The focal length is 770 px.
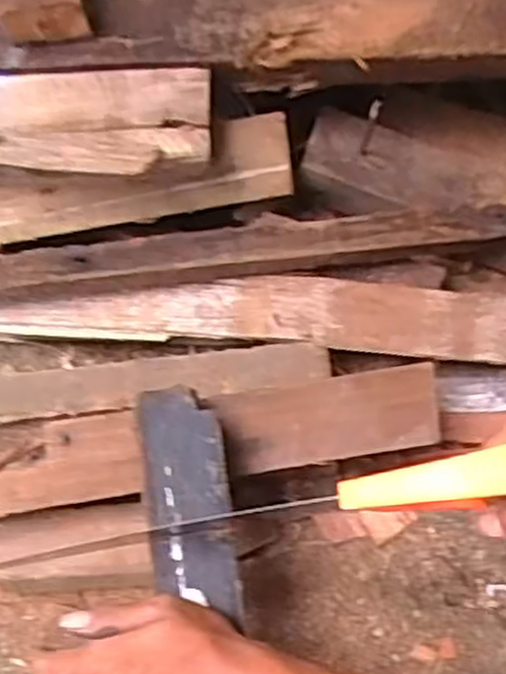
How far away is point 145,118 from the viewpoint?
60.2 cm

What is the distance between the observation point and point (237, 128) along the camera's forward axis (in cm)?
64.3

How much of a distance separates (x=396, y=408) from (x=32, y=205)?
1.083 feet

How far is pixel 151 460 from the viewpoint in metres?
0.503

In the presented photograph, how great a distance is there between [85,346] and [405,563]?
32.4 centimetres

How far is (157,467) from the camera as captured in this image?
0.503 meters

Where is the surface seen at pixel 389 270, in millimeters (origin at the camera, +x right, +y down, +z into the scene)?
(109, -47, 658)

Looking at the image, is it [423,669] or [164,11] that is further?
[164,11]

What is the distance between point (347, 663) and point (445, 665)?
2.99 inches

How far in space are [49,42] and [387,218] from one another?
282mm

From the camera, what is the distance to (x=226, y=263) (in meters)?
0.629

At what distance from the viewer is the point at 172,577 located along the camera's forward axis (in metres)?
0.476

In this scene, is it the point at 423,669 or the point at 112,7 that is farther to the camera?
the point at 112,7

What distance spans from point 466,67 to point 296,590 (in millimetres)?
408

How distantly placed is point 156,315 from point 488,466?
1.119 ft

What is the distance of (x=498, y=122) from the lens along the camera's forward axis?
29.15 inches

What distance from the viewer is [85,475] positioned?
0.545 m

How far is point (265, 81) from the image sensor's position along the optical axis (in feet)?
2.091

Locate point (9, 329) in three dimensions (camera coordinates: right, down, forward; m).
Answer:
(-0.199, -0.003, 0.628)

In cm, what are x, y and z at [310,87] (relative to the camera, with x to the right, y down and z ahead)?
(4.1, -18.0, 64.4)
